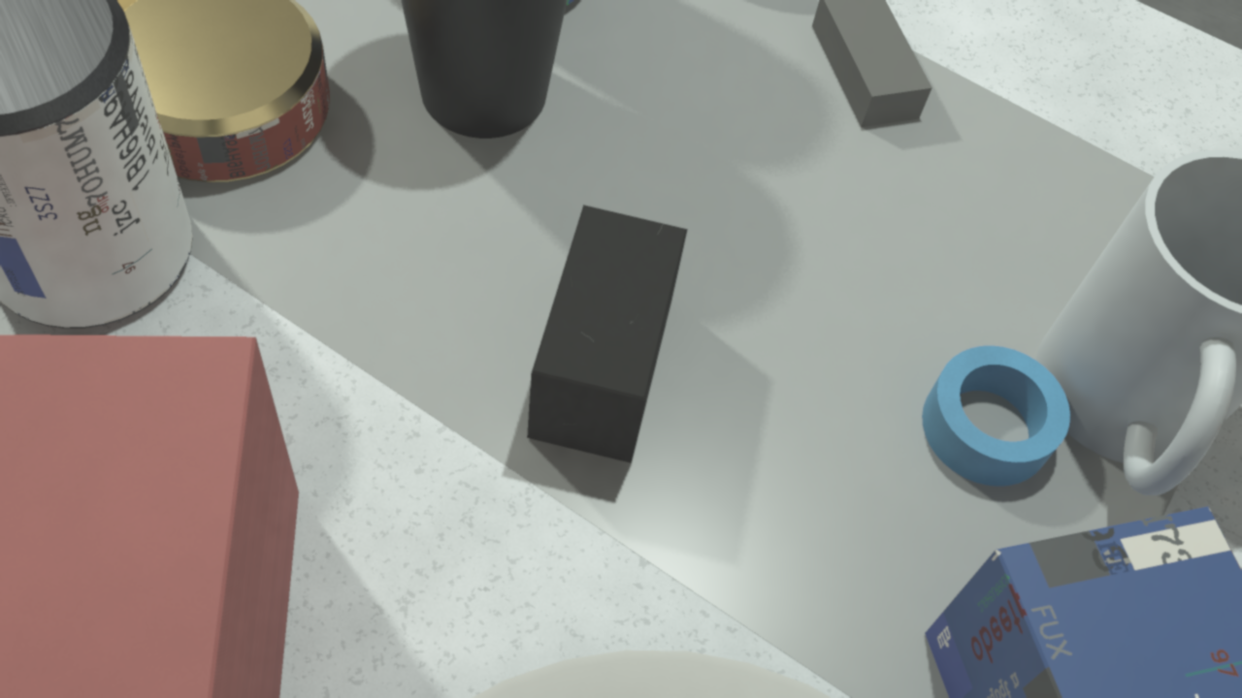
In the actual world, the box seen at (x=604, y=333) is how far from the can seen at (x=232, y=82), in centimetres? Just the number. 18.1
For this image, determine the depth of the can seen at (x=232, y=82). Use centimetres. Just the number. 48.1
What distance is the box seen at (x=604, y=333) from the camera at, in centimetres? Just the number. 42.3
Depth estimate for the block seen at (x=871, y=60), please. Use centimetres. Just the number. 54.2
Estimate how far the surface at (x=1239, y=424) lies from the block seen at (x=871, y=60) in the physical scene. Use centimetres. Just the number. 20.8
